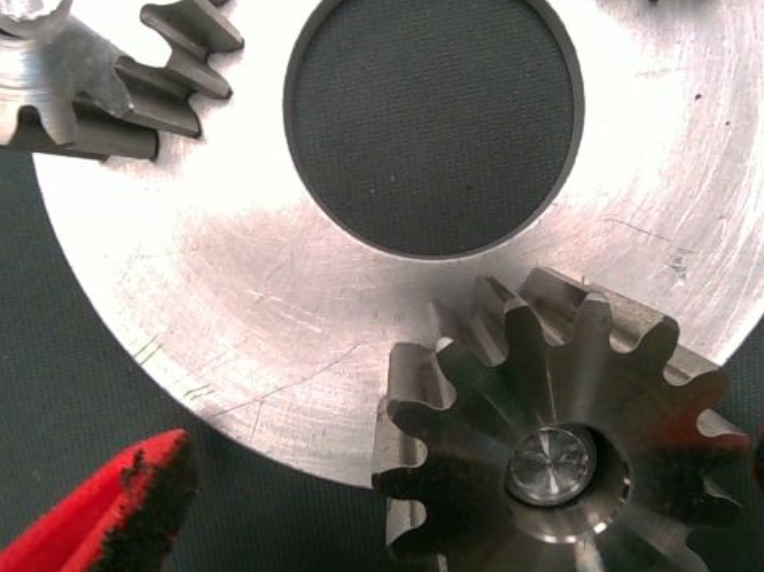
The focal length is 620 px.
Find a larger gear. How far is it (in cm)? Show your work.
Pixel: (554, 476)
Endpoints: (379, 427), (727, 496)
Size in pixels = sqrt((727 - 379)^2 + (496 - 427)^2) = 355 px
True size ≈ 5.0 cm
Distance = focal length * true size / size in pixels = 620 * 5.0 / 355 = 8.7 cm
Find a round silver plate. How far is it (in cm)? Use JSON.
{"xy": [224, 301], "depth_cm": 10.9}
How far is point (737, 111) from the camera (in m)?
0.107
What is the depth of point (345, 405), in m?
0.113
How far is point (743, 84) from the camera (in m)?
0.107
